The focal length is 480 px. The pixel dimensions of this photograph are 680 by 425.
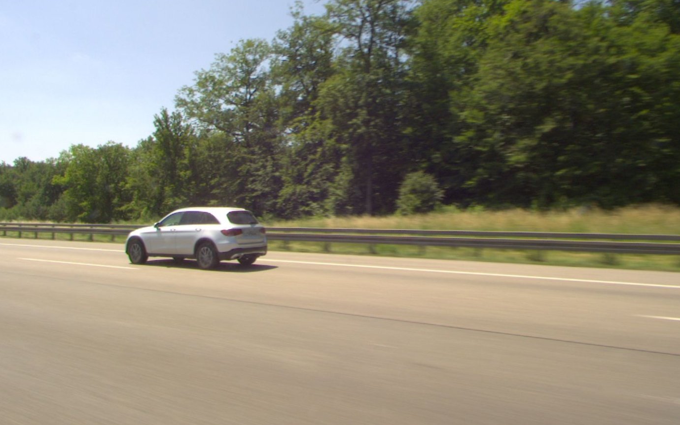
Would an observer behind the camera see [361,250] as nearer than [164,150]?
Yes

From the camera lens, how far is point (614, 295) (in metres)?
9.57

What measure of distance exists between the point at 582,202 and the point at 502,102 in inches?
361

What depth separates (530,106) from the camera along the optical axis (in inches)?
1229

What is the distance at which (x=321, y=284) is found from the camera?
10557 millimetres

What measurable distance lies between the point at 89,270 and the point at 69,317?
6.53m

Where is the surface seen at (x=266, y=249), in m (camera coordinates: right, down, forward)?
(-1.90, 0.92, 12.30)

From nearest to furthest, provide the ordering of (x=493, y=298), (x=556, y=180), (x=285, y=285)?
(x=493, y=298) → (x=285, y=285) → (x=556, y=180)

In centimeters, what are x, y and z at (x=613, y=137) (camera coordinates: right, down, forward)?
(1733, -458, 3171)

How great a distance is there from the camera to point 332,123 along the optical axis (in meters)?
41.5

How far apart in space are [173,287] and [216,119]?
54.7 meters

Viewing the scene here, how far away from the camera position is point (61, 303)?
7900mm

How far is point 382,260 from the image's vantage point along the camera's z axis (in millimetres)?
16370

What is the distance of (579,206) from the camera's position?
29281 mm

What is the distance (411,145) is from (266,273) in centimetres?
2844

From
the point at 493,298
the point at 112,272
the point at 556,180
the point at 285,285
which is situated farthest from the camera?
the point at 556,180

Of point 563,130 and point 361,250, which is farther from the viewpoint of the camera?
point 563,130

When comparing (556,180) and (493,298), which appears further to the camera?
(556,180)

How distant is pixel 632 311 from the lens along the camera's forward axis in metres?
7.99

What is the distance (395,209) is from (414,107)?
826cm

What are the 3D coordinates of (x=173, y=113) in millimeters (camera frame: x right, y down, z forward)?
(-26225, -15023, 74785)

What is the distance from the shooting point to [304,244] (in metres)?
23.8

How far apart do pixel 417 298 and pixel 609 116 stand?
2653 centimetres
